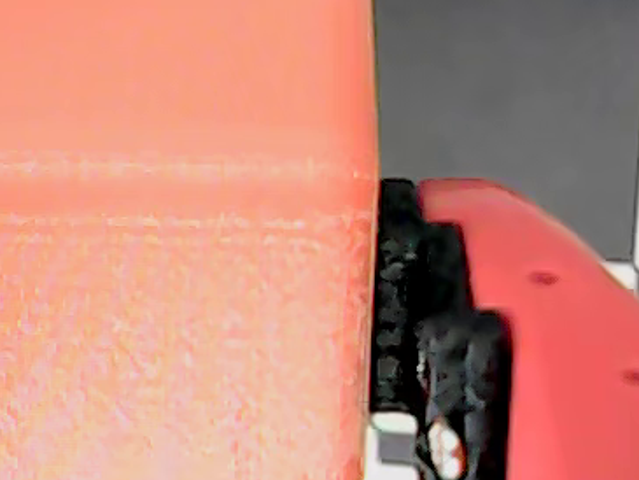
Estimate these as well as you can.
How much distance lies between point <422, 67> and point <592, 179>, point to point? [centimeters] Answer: 2.2 centimeters
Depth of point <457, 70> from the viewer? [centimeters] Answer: 11.9 centimeters
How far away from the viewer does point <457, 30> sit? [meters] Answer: 0.117 meters
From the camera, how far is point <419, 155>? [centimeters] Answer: 12.3 centimeters
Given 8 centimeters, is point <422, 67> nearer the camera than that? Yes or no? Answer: no
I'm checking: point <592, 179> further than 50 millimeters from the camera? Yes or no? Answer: yes
